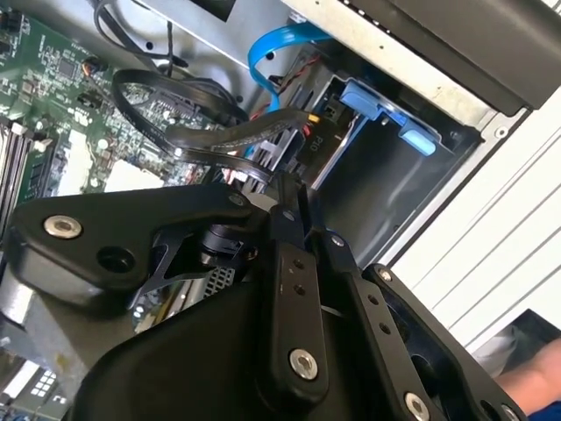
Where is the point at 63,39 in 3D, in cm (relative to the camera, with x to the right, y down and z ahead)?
(-16.9, -13.3, 26.9)

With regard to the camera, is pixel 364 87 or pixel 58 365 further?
pixel 364 87

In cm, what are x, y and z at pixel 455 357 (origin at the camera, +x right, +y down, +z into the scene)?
(4.5, 3.8, 8.9)

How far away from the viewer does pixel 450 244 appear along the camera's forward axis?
35.9 cm

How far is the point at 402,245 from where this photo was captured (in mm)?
170

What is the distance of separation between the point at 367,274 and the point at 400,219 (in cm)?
6.8

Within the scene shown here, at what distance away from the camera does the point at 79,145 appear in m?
0.30

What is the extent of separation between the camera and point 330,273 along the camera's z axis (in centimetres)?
10.8

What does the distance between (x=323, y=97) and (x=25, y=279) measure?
0.13 meters

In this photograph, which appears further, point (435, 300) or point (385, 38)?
point (435, 300)

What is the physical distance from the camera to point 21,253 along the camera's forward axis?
0.07 m

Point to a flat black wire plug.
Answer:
(316, 145)

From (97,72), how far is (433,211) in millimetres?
270

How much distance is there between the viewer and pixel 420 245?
1.188 feet

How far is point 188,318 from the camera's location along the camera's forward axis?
73 millimetres

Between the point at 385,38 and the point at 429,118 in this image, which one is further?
the point at 429,118

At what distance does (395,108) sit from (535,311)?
54.3 cm

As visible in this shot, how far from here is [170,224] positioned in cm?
8.9
